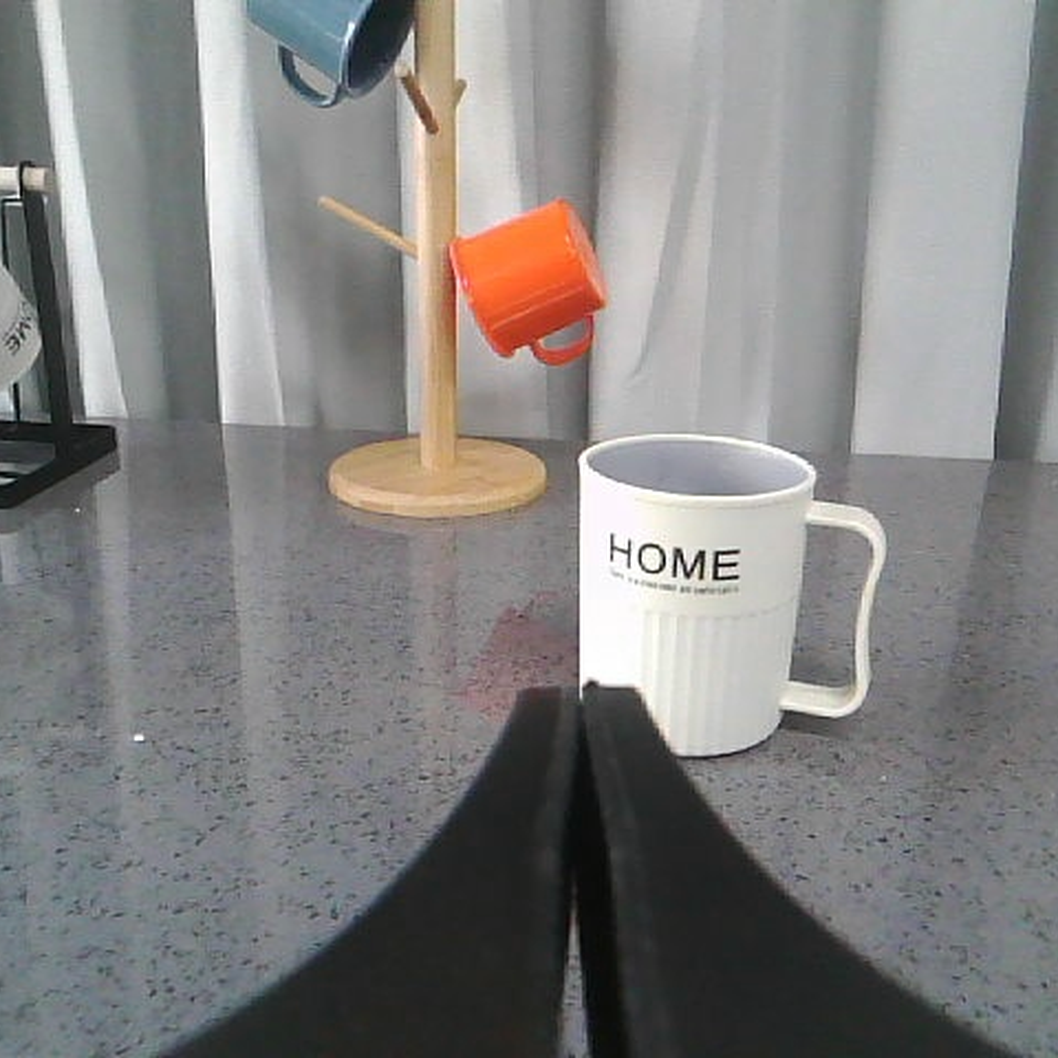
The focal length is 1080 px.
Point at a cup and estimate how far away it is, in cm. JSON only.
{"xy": [693, 541], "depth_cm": 34.7}
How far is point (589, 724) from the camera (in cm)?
10.2
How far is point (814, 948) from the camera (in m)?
0.07
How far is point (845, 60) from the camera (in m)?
0.69
